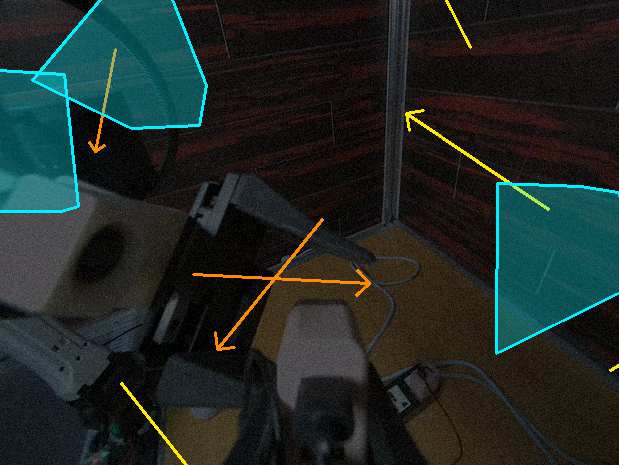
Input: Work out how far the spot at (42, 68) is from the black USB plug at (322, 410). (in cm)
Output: They're about 67.3cm apart.
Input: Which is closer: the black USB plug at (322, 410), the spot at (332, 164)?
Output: It looks like the black USB plug at (322, 410) is nearer.
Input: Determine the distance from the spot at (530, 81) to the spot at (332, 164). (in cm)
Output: About 44.6cm apart.
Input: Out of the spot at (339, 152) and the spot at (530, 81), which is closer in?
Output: Should be the spot at (530, 81).
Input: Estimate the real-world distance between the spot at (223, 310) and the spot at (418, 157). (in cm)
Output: Somewhere around 70.8cm.
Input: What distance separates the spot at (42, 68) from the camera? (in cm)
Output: Around 44.9cm.
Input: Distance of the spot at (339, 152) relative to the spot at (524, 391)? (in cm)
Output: Around 61.8cm.
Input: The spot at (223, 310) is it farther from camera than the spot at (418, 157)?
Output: no
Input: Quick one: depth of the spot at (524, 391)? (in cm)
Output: It's roughly 42.9cm from the lens.
